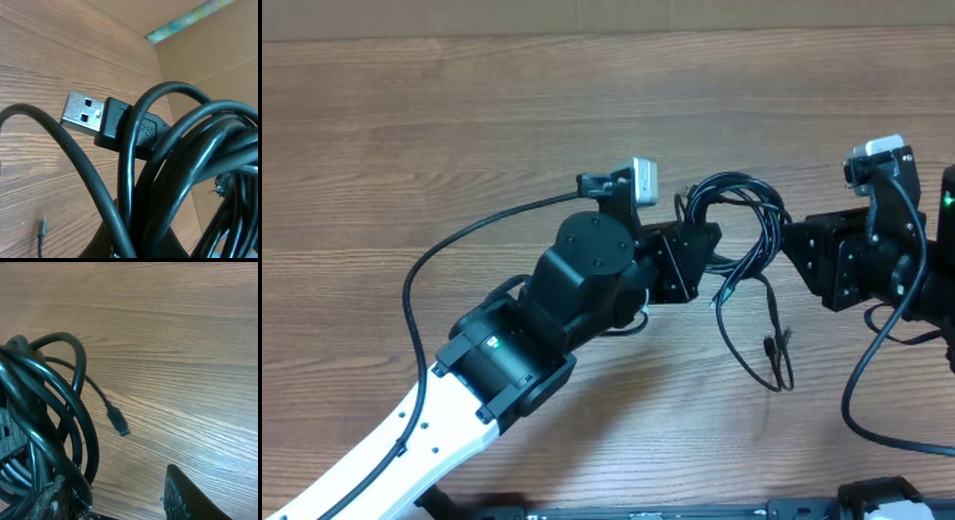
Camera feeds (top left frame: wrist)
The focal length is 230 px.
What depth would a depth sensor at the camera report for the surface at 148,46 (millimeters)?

885 mm

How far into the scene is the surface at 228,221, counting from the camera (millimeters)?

118 mm

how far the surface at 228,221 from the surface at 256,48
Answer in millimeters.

750 mm

